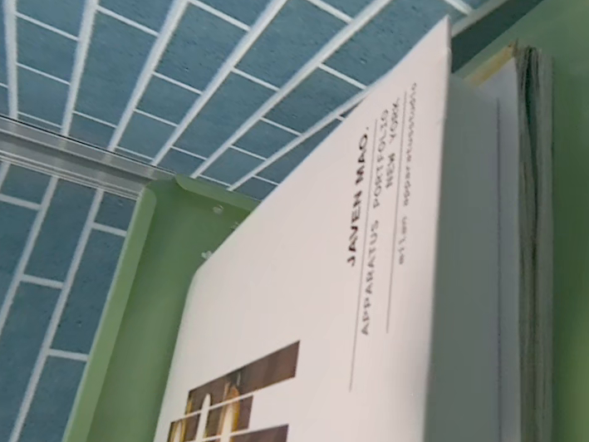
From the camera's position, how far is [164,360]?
374 mm

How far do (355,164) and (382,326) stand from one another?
0.06 m

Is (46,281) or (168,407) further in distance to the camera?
(46,281)

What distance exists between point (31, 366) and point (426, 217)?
63.6 cm

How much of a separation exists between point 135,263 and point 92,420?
8.1 cm

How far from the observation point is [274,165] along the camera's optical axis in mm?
622

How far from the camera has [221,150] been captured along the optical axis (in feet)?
2.04

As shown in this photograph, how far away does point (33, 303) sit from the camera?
704 millimetres

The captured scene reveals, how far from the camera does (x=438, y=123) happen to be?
145 millimetres

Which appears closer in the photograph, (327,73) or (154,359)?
(154,359)

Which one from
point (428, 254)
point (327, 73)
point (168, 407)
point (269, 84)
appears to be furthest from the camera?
point (269, 84)

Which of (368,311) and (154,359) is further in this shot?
(154,359)

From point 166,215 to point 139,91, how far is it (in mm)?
183

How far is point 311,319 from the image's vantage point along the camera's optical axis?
0.19 metres

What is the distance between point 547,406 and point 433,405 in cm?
3.8

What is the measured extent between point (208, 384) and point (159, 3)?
0.740 feet

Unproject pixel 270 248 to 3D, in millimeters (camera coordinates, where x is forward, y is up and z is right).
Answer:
(252, -11, -7)

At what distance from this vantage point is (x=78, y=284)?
71.9 cm

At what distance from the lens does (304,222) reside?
0.22 m

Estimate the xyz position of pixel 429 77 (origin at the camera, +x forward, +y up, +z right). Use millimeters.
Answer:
(156, 38, 38)

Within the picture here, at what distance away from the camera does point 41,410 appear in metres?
0.69

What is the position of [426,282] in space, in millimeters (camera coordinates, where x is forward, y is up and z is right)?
(131, -14, 31)

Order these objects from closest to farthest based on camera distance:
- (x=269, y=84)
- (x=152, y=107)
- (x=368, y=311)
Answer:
(x=368, y=311) → (x=269, y=84) → (x=152, y=107)
